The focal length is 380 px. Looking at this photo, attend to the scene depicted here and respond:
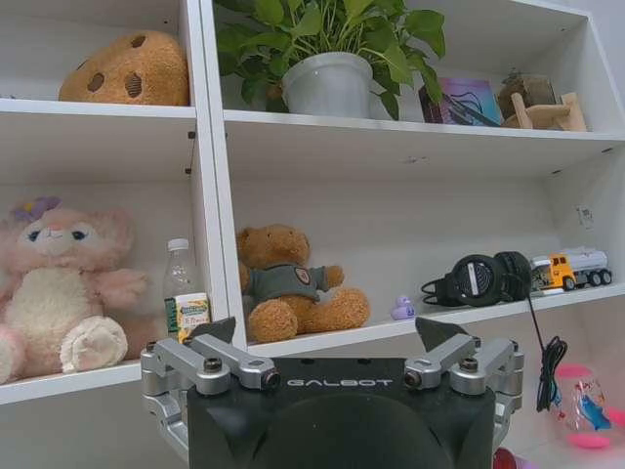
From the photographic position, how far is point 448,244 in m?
0.952

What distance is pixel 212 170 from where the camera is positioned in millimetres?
545

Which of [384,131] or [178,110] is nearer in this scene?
[178,110]

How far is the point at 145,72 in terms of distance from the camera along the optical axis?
60.7 cm

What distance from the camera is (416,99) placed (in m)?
1.011

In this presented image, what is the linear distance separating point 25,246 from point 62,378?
231mm

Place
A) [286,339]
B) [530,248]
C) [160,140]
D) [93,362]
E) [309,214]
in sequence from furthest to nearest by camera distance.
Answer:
[530,248]
[309,214]
[160,140]
[286,339]
[93,362]

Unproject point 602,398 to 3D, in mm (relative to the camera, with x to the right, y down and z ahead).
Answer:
(660, 363, 859)

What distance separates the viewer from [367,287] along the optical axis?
0.847 m

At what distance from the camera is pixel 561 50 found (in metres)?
1.052

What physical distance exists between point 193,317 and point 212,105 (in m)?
0.308

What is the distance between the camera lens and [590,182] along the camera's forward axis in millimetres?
1000

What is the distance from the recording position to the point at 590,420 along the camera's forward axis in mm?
830

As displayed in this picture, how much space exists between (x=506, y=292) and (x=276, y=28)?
0.623 meters

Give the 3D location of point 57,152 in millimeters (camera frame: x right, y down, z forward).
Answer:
(-384, -128, 582)

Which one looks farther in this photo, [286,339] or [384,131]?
[384,131]

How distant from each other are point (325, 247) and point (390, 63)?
388 mm

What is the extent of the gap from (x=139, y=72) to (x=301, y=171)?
345 millimetres

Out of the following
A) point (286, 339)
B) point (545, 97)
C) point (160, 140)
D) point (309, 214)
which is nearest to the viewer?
point (286, 339)

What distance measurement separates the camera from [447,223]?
96.6 centimetres

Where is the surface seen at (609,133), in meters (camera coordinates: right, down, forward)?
(0.708, -0.243, 0.897)

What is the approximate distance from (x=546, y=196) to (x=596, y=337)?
40.3cm

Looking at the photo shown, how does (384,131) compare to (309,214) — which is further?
(309,214)
